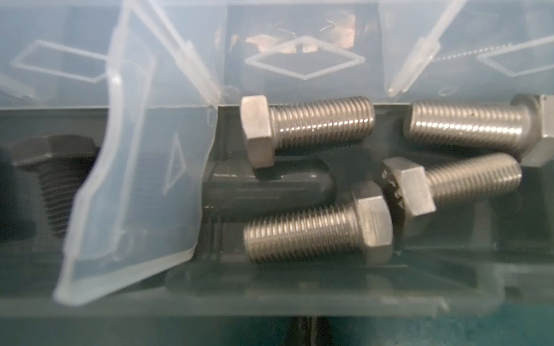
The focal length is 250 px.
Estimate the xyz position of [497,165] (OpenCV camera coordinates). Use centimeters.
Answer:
(7.8, -0.2, 8.1)

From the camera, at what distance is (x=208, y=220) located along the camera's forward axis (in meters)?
0.10

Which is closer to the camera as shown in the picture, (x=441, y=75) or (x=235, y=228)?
(x=441, y=75)

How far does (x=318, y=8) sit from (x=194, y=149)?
0.06 meters

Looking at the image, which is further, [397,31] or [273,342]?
[273,342]

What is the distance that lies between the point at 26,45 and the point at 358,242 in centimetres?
11.1

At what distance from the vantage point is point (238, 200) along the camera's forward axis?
104 mm

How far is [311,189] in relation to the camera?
0.334 feet

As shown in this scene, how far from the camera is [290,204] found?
10.1 cm

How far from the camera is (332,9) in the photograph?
60 mm

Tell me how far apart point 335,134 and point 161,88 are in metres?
0.06

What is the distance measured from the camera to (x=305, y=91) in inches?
3.70

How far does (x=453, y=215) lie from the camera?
0.306 ft

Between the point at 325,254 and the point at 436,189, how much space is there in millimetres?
45

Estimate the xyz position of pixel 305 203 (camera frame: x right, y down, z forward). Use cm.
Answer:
(1.2, 1.1, 10.1)

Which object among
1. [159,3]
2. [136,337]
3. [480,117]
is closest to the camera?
[159,3]

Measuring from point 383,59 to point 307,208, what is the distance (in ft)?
0.18

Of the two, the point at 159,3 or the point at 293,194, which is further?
the point at 293,194

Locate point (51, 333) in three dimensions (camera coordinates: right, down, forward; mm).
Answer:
(-86, 58, 106)

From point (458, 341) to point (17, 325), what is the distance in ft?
0.56

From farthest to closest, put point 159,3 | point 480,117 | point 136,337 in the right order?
point 136,337
point 480,117
point 159,3

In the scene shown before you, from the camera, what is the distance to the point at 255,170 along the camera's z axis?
0.343 ft

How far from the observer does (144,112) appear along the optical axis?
64 millimetres
